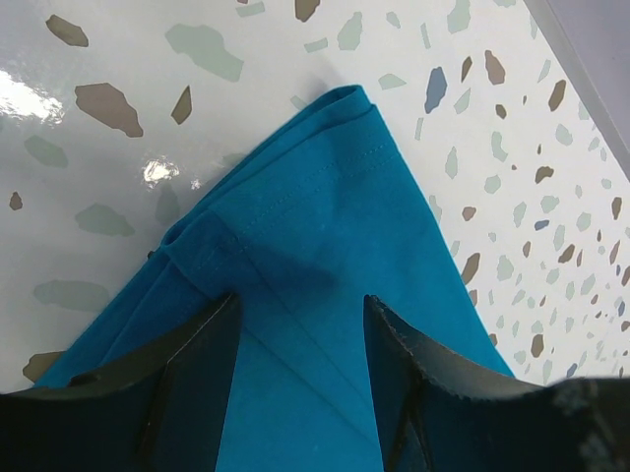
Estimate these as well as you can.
Question: how far the teal t-shirt at pixel (315, 206) from gripper fingers
Use cm. Just the number.
Answer: 3.9

